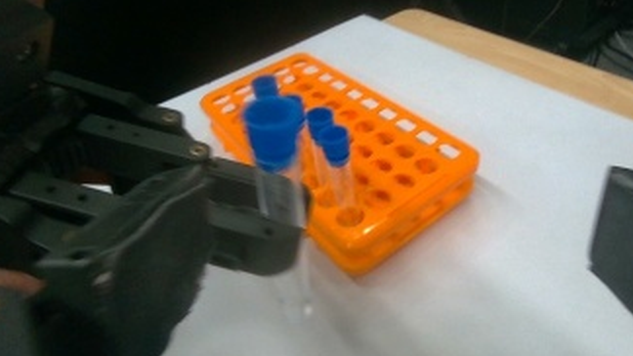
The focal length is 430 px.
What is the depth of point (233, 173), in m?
0.154
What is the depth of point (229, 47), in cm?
114.4
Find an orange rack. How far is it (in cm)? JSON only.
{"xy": [413, 163], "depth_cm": 30.1}
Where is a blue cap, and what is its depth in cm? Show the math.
Pixel: (272, 114)
Edges: (273, 96), (273, 171)
Span in the image = 171 − 96 = 75 px
True span ≈ 2.2 cm
Distance = focal length × true span ÷ span in the image = 430 × 2.2 ÷ 75 = 12.6 cm
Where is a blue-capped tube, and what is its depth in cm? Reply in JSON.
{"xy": [335, 133], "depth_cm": 22.7}
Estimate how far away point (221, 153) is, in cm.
41.5
